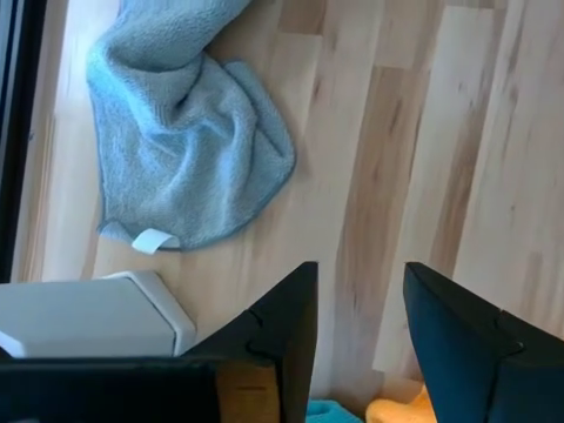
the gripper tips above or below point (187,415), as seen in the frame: Above.
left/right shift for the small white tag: Left by 16.0cm.
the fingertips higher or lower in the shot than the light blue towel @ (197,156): Lower.
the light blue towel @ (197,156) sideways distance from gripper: Left by 11.9cm.
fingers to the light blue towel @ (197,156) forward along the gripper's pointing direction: 20.6cm.
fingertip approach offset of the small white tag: 19.3cm.
